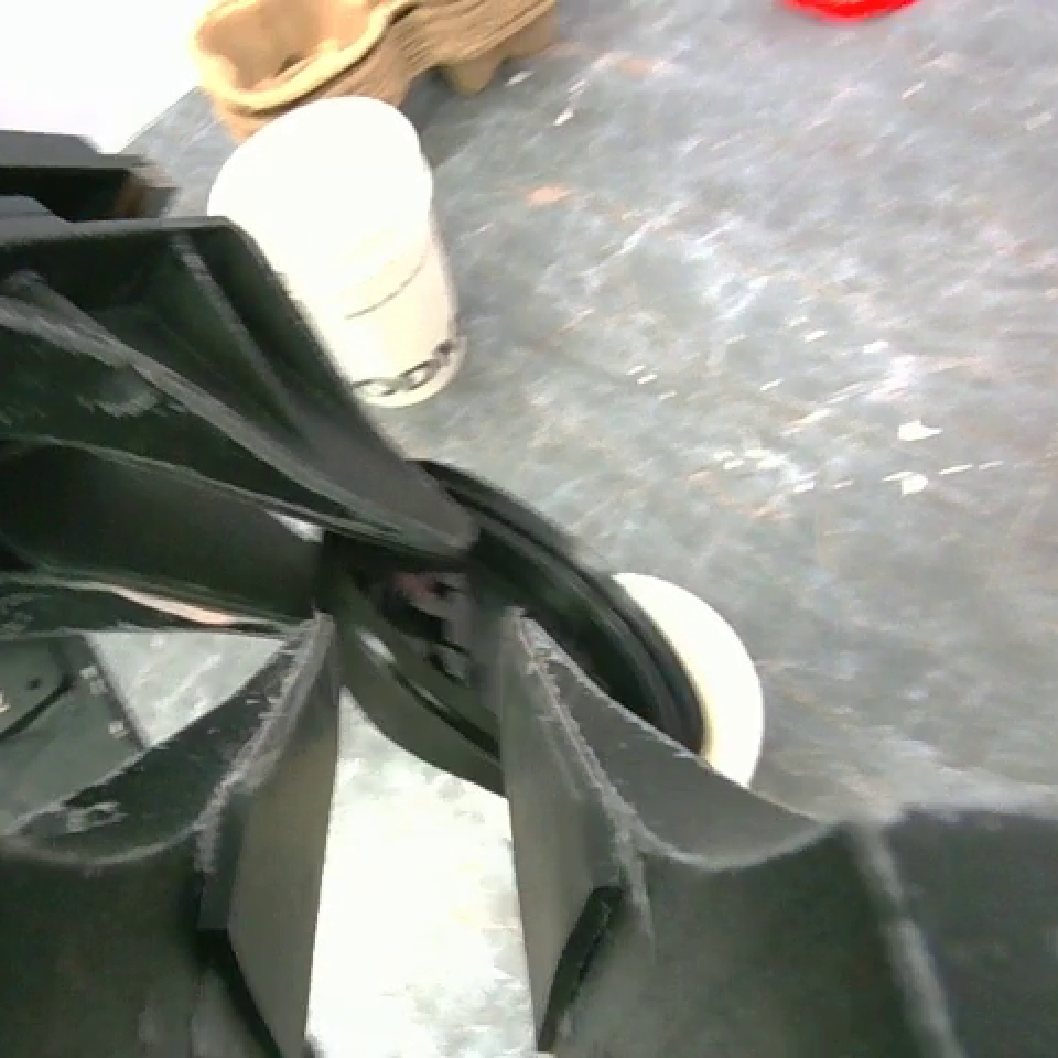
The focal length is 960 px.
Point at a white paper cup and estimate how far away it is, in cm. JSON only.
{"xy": [325, 181], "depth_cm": 38.6}
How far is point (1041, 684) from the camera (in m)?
0.348
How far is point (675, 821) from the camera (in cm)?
7.4
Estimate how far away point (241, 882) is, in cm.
8.7
